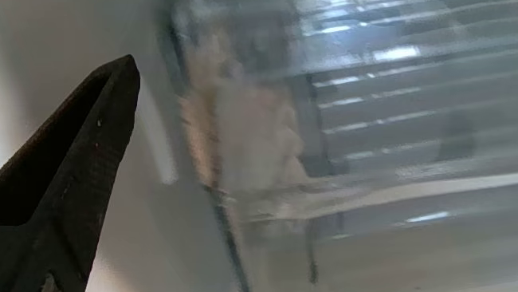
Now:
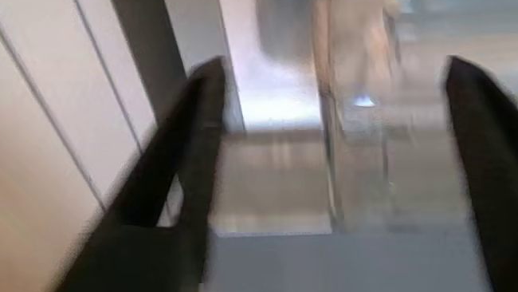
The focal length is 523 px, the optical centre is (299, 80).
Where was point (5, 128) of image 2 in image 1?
out of view
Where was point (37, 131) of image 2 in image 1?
out of view
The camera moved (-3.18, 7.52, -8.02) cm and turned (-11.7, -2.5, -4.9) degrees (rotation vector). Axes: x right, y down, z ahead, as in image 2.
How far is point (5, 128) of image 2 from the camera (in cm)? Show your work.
Same point in image 1: out of view, so can't triangulate
Depth by eye ≈ 36.0 cm
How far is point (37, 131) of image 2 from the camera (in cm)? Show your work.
Same point in image 1: out of view, so can't triangulate
Depth by eye ≈ 36.1 cm
